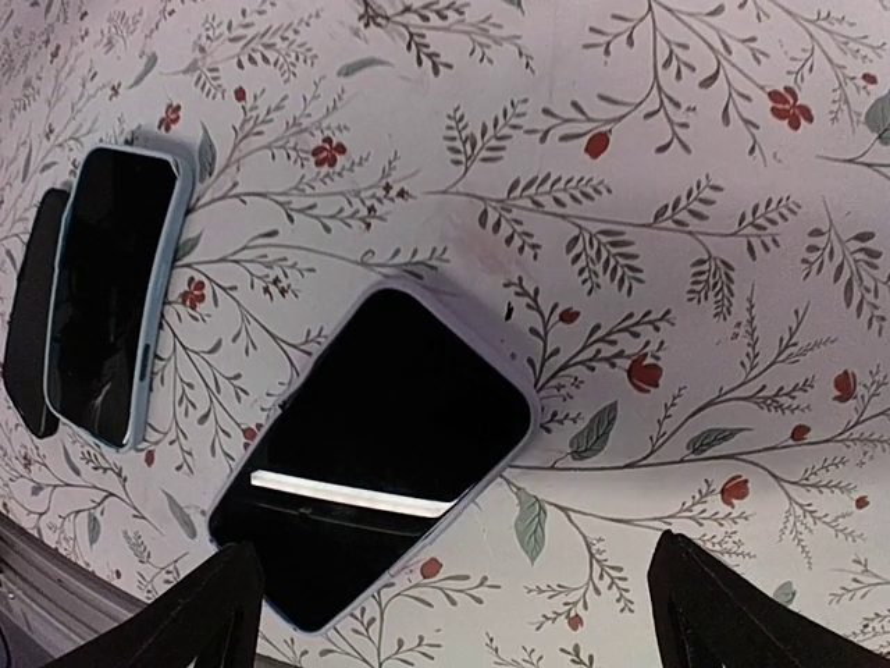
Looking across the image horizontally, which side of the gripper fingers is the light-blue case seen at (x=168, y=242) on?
left
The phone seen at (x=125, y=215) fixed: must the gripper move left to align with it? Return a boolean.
true
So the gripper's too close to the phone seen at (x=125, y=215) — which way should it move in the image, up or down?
down
